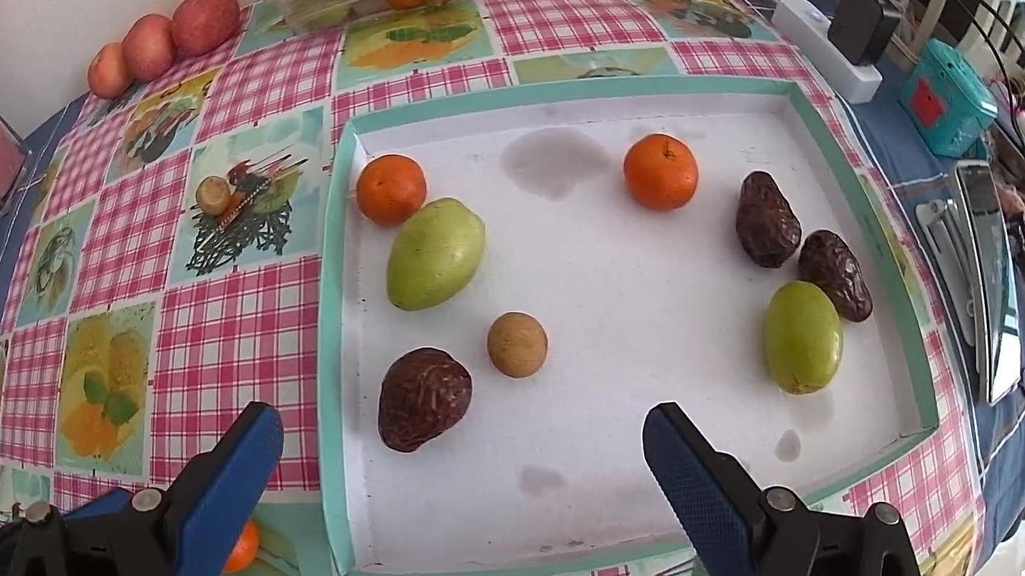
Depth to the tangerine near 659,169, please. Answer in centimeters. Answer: about 18.9 cm
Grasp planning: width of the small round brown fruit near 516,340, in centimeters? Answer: about 2.4 cm
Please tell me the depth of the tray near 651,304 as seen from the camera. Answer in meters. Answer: about 0.191 m
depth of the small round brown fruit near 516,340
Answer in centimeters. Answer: about 17.2 cm
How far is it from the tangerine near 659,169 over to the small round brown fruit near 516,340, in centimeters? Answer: about 10.7 cm
